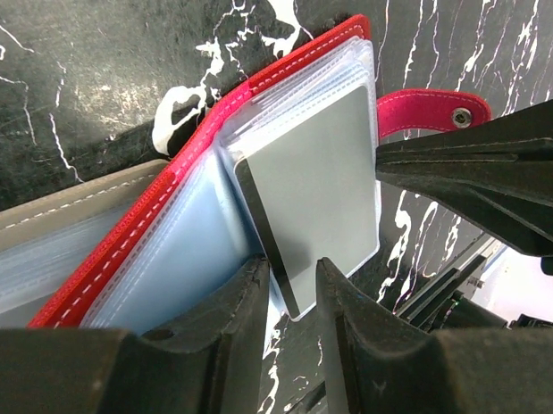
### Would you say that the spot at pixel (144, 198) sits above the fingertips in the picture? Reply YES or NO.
YES

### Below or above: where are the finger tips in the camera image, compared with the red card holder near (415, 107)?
below

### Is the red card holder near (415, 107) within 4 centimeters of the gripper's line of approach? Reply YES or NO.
NO

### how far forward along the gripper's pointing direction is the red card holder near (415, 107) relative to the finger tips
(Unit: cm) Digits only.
6.6

